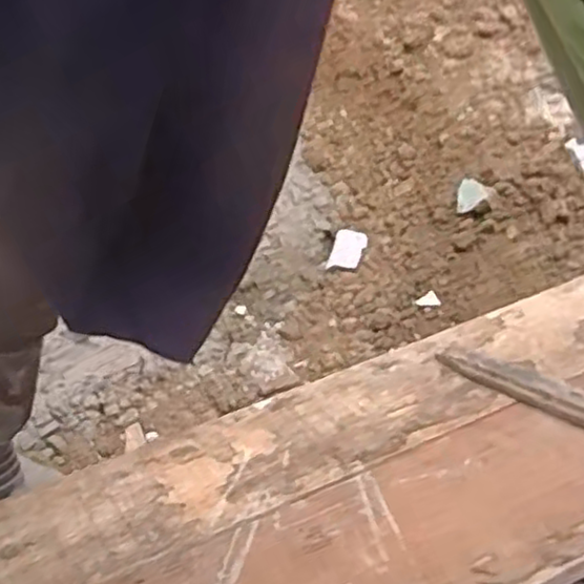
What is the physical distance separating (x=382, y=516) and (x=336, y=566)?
69 mm

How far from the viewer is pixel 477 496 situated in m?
0.657

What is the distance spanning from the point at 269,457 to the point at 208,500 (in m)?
0.086

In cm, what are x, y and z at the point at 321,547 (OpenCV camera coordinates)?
(2.6, 21.9, 62.0)

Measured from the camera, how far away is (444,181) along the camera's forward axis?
134.0 cm

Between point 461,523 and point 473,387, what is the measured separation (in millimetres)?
219

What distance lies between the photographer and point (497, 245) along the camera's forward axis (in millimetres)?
1220

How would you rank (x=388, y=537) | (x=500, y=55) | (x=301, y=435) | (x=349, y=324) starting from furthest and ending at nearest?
1. (x=500, y=55)
2. (x=349, y=324)
3. (x=301, y=435)
4. (x=388, y=537)

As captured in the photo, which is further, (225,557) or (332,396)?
(332,396)

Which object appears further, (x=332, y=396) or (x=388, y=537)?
(x=332, y=396)

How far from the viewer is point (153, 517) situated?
675 mm

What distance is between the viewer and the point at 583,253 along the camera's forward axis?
1.120 meters

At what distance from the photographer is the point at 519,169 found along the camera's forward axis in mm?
1256

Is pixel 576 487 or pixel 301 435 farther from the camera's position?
pixel 301 435

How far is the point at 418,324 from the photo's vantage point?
120.5 cm

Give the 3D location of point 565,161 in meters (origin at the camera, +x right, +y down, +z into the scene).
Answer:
(0.421, -0.198, 1.250)

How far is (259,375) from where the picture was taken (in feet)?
3.621

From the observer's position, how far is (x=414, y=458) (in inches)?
28.29

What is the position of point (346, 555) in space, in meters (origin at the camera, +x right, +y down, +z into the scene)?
(0.045, 0.220, 0.608)

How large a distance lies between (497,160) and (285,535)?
2.789 ft

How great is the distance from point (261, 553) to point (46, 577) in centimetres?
19.4

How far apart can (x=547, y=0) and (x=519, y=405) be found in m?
0.605

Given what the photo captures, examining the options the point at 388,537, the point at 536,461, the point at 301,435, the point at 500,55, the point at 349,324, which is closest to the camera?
the point at 388,537
